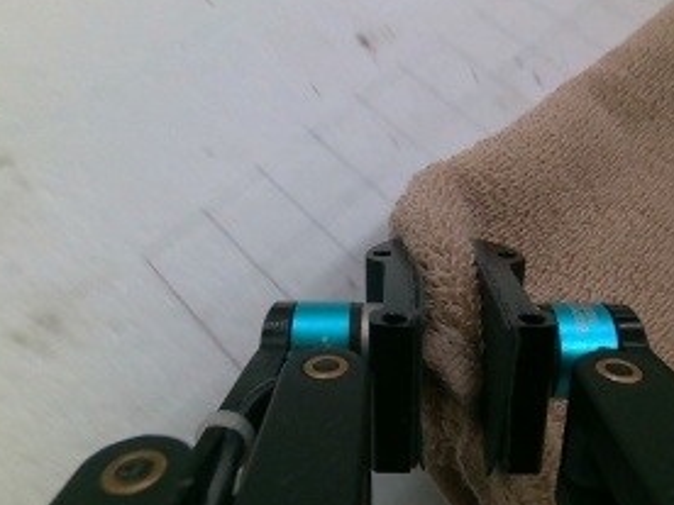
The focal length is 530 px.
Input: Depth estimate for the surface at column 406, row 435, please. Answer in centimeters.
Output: Depth: 8.1 cm.
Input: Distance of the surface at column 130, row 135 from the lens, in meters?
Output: 0.161 m.
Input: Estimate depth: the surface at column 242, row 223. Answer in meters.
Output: Depth: 0.147 m.
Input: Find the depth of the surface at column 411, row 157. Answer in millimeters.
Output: The surface at column 411, row 157 sits about 155 mm away.
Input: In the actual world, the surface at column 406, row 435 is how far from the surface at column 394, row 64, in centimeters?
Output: My estimate is 12.8 cm.
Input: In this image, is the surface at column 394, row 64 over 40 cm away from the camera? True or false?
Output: false
